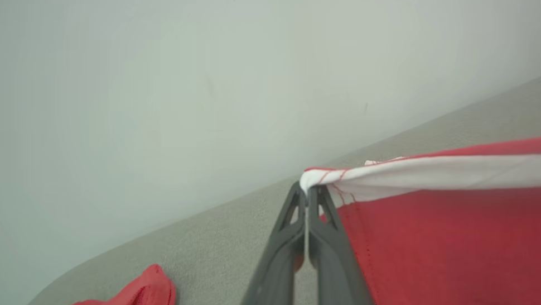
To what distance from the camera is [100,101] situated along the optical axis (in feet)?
1.586

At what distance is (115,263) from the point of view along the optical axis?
370 millimetres

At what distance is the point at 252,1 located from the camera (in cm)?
46.8

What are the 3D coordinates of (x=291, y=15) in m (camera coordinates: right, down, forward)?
(0.038, -0.233, 0.483)

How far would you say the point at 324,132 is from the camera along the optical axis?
21.98 inches

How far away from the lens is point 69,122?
48.6 cm

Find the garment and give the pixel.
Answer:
(505, 269)

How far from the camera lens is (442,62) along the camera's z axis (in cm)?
54.6

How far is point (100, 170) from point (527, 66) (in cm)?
95.0

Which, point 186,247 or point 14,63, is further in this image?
point 14,63

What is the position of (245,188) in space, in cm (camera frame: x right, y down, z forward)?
(-5.2, 7.6, 57.1)

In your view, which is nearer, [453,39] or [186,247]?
[186,247]

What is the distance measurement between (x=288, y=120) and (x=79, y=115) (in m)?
0.354

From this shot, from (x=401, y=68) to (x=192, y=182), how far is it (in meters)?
0.480

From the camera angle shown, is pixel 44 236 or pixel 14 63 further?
pixel 44 236

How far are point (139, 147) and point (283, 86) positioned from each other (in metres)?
0.282

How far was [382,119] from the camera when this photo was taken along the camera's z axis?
56.8 centimetres

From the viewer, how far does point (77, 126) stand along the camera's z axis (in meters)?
0.490
